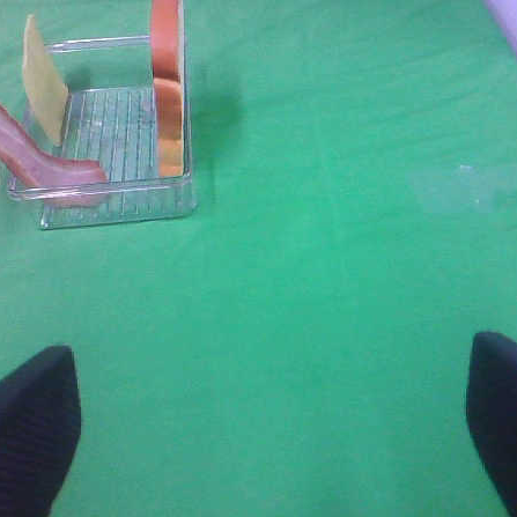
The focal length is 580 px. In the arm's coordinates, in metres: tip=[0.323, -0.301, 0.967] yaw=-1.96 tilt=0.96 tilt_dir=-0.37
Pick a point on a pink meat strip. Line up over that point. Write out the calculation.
Pink meat strip: at (2, 134)
Spot straight below the gripper: below the image
Error right in the image ≈ -0.188 m
Error up in the image ≈ 0.249 m
Image right, in the arm's axes = (cos(yaw), sin(yaw)) = (cos(-1.96), sin(-1.96)) = (-0.379, -0.925)
Image up, in the arm's axes = (-sin(yaw), cos(yaw)) = (0.925, -0.379)
Move = error right · image right + error up · image up = -0.188 · (-0.379, -0.925) + 0.249 · (0.925, -0.379) = (0.302, 0.080) m
Target = tip + move = (0.323, -0.301) + (0.302, 0.080) = (0.625, -0.221) m
Length of the move = √(0.302² + 0.080²) = 0.312 m
Already lined up (within 0.02 m)? 0.312 ≥ 0.02, so no
